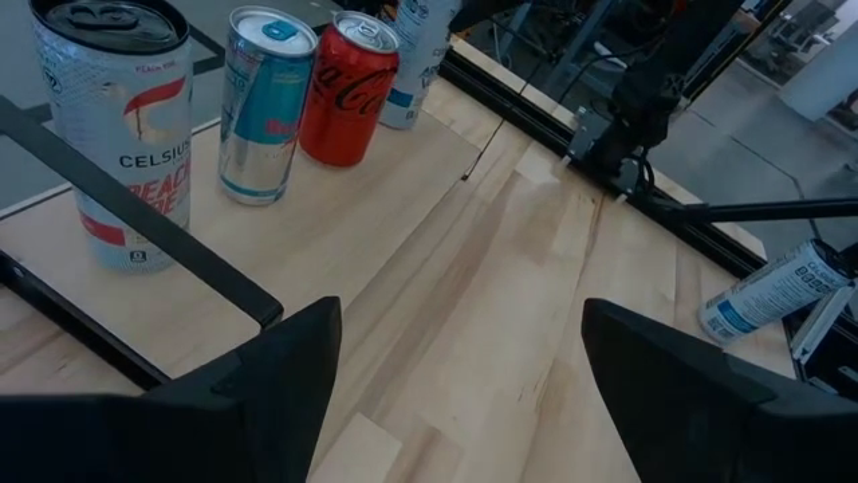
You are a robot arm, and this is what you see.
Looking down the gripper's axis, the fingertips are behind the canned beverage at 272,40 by 19 centimetres.
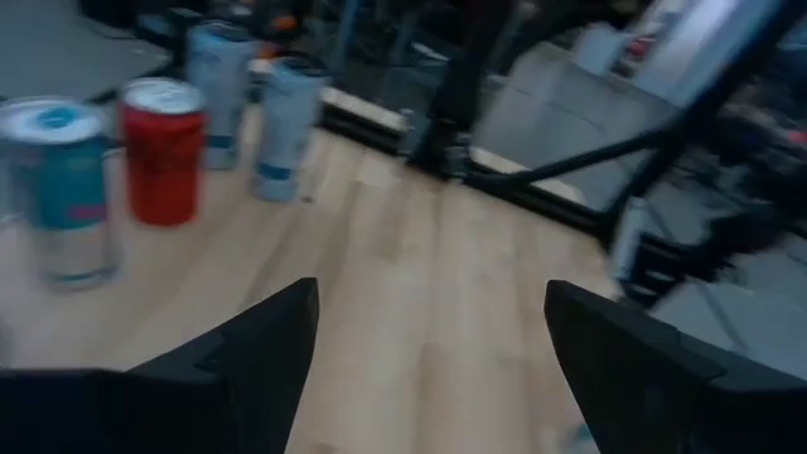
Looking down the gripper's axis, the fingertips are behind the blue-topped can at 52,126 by 15 centimetres.
